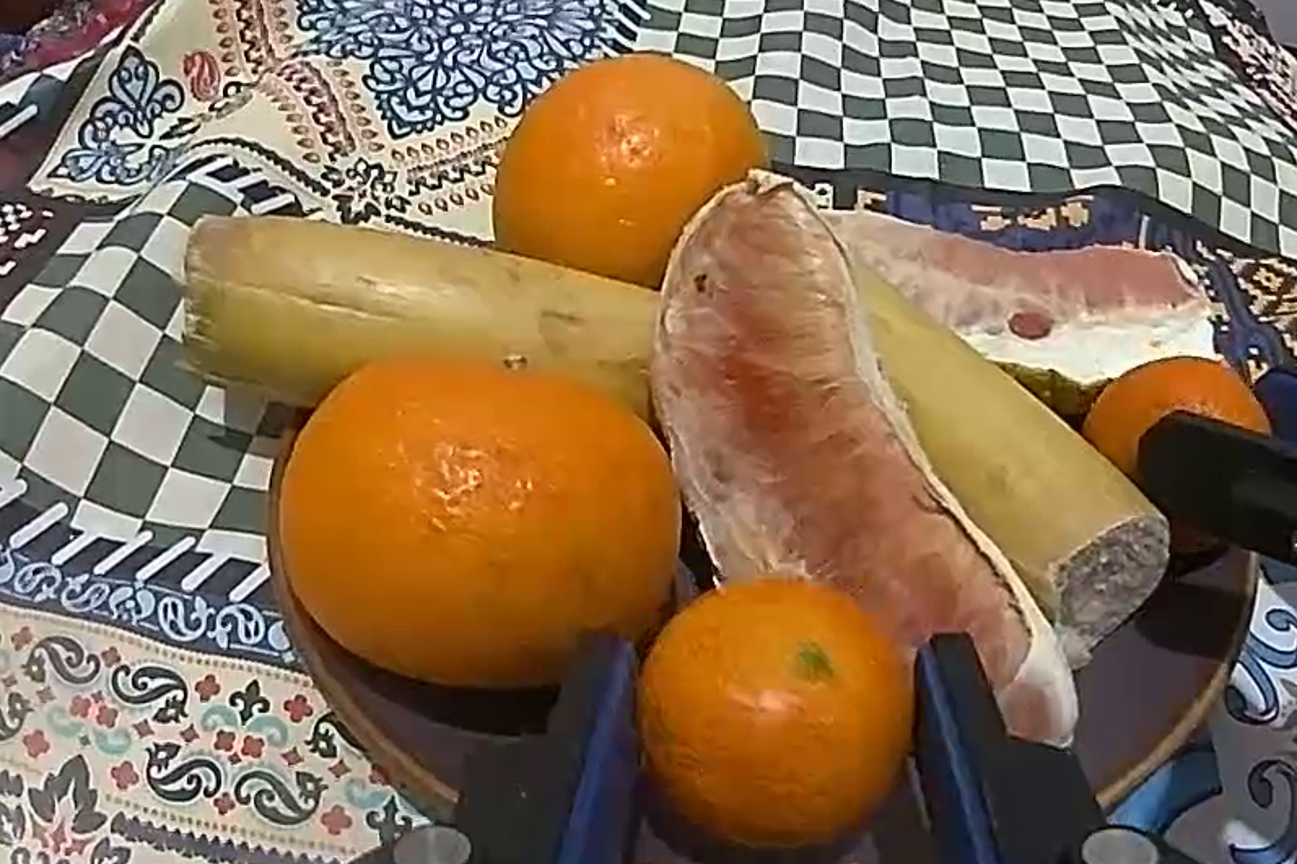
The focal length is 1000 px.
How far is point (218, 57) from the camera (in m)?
0.272
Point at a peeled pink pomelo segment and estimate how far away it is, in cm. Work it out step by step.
Pixel: (794, 453)
Edges: (715, 564), (919, 452)
Size in the image = sqrt((919 - 715)^2 + (564 - 452)^2) = 233 px
Real size ≈ 3.9 cm
Distance = focal length * real size / size in the image = 1000 * 3.9 / 233 = 16.7 cm
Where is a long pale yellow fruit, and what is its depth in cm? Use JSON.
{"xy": [288, 306], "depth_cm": 16.5}
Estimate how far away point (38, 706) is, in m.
0.131
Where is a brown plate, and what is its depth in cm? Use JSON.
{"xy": [1148, 687], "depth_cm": 15.4}
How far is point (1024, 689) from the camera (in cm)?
13.7
